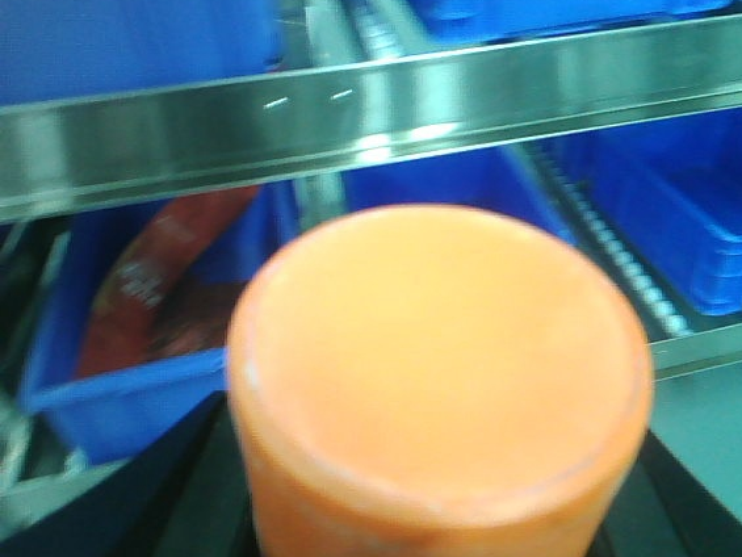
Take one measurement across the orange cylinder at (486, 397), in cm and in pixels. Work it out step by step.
Actual span ≈ 4.8 cm
Opposite edges: (229, 397), (652, 397)
Span in pixels = 652 - 229 = 423 px
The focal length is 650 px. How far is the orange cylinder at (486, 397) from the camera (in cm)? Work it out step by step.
Depth = focal length * actual span / span in pixels = 650 * 4.8 / 423 = 7.4 cm
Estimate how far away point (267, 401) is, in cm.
7.1
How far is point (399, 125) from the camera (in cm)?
59.2
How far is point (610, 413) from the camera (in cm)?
7.1
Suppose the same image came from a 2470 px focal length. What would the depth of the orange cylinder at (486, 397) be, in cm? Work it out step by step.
Depth = focal length * actual span / span in pixels = 2470 * 4.8 / 423 = 28.0 cm
